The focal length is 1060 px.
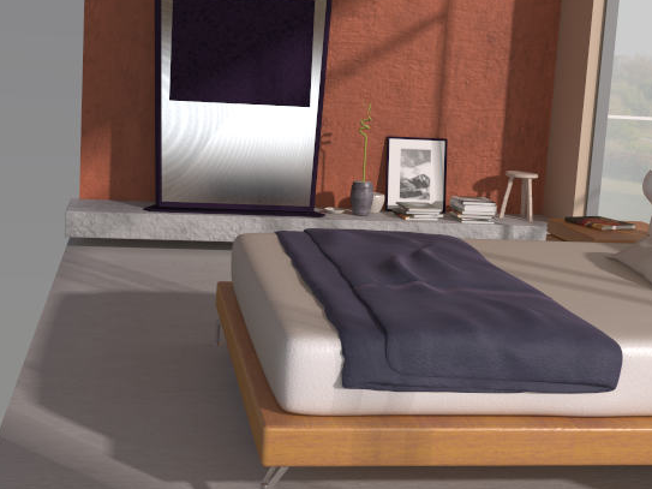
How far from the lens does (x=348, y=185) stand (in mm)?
7924

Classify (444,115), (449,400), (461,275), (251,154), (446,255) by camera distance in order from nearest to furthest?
(449,400)
(461,275)
(446,255)
(251,154)
(444,115)

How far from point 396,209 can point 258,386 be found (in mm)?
4327

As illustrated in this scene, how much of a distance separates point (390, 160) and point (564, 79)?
4.62 ft

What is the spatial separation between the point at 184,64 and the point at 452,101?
2.06 m

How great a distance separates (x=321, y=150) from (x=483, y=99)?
128 centimetres

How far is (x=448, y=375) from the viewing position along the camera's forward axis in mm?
3258

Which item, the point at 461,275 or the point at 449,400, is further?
the point at 461,275

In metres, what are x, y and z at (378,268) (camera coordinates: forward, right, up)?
(4.07, 0.20, -0.09)

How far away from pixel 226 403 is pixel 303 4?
373 cm

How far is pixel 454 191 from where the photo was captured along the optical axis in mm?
8073

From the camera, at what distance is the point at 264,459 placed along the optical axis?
10.4 ft

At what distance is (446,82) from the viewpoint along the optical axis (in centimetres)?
791

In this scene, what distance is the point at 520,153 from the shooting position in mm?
8103

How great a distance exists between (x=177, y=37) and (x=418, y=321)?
430 centimetres

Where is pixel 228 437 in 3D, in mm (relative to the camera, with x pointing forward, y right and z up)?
(3901, -356, -705)

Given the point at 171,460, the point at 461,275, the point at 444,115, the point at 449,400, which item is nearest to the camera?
the point at 449,400

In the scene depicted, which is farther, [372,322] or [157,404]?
[157,404]

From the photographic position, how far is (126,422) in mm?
3990

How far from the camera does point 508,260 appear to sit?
182 inches

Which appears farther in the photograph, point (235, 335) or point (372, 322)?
point (235, 335)

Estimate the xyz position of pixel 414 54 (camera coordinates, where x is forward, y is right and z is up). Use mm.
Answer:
(7826, 654, 1399)

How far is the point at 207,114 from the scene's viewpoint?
721cm
